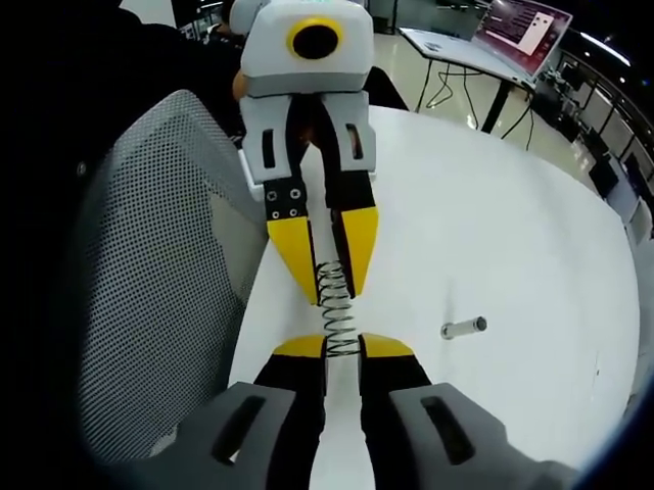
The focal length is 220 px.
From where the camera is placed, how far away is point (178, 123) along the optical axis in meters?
0.127

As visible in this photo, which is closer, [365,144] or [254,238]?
[365,144]

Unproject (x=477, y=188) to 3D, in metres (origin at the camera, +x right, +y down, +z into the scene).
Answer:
(0.209, -0.080, 0.261)

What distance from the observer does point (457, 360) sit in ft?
0.528

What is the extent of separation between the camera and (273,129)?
110 millimetres

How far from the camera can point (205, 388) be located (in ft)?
0.529

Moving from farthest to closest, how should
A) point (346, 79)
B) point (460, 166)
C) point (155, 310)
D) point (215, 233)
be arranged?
point (460, 166), point (215, 233), point (155, 310), point (346, 79)

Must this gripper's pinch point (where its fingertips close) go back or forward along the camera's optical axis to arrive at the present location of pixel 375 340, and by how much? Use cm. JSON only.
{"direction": "back", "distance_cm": 2.5}

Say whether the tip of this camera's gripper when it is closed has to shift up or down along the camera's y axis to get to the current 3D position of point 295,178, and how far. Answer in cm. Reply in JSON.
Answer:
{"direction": "up", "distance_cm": 9.7}

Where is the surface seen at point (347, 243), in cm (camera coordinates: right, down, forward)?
(0.7, 0.0, 11.8)

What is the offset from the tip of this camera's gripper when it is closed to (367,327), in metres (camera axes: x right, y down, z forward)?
(0.025, 0.015, 0.059)

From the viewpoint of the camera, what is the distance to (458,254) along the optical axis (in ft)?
0.703

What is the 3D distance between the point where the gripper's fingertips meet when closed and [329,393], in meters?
0.077

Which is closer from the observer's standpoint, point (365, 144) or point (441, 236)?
point (365, 144)

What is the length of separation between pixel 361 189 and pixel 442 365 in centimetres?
17.4

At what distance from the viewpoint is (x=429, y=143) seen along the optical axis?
30.7 cm

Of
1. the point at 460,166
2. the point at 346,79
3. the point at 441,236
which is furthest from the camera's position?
the point at 460,166

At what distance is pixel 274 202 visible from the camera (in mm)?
111

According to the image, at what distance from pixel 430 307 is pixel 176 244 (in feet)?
0.793

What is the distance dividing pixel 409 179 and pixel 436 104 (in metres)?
1.910

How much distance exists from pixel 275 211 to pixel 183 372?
184mm

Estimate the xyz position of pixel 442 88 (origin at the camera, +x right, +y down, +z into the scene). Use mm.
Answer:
(1141, -1633, 1645)

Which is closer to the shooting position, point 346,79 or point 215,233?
point 346,79

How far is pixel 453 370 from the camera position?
0.515 ft

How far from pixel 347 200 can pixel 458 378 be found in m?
0.192

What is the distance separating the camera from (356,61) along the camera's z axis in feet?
0.299

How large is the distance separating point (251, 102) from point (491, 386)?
1.041 feet
